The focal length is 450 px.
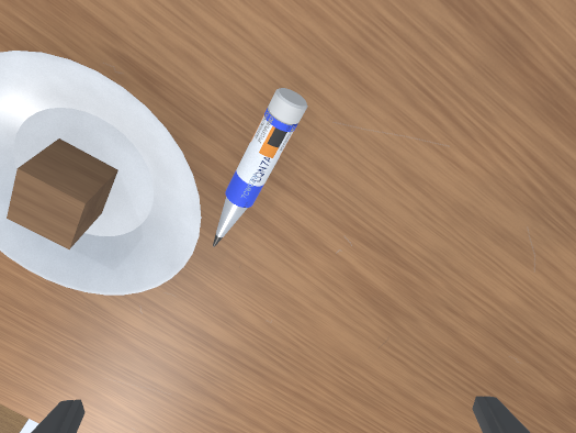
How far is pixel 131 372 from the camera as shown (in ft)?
1.135

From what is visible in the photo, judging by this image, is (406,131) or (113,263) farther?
(113,263)

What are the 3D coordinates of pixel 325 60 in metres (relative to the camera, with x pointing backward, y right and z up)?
(-0.194, 0.016, 0.068)

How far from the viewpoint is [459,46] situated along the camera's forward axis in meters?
0.183

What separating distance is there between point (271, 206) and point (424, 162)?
0.267ft

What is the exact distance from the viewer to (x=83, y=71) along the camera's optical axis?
0.192 m

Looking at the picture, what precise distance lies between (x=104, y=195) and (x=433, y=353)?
21.9 centimetres

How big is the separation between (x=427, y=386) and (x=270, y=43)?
241 millimetres

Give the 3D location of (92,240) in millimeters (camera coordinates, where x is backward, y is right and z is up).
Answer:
(-267, -117, -14)

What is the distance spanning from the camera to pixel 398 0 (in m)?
0.177

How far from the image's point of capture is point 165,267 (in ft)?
0.830

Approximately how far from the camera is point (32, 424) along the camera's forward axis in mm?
1481

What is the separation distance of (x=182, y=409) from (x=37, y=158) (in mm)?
239

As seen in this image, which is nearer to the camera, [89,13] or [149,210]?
[89,13]

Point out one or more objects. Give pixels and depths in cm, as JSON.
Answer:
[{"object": "marker", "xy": [261, 156], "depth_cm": 20.7}, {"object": "plate", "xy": [97, 121], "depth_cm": 22.3}, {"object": "cube", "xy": [60, 192], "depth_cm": 20.8}]

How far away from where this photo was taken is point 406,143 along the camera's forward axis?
0.689 feet

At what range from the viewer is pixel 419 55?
0.614 ft

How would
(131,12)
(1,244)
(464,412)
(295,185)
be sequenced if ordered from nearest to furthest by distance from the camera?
(131,12) → (295,185) → (1,244) → (464,412)
